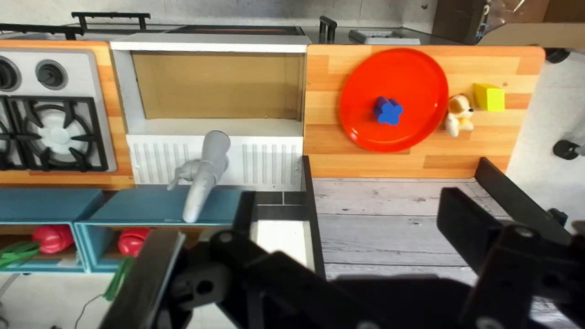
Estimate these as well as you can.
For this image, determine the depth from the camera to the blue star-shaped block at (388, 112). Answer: ~21.7 inches
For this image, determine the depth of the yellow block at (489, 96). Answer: ~22.2 inches
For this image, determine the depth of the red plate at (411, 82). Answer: ~22.4 inches
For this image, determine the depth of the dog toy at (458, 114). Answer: ~22.8 inches
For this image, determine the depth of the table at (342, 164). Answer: ~25.3 inches
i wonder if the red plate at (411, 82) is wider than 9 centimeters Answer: yep
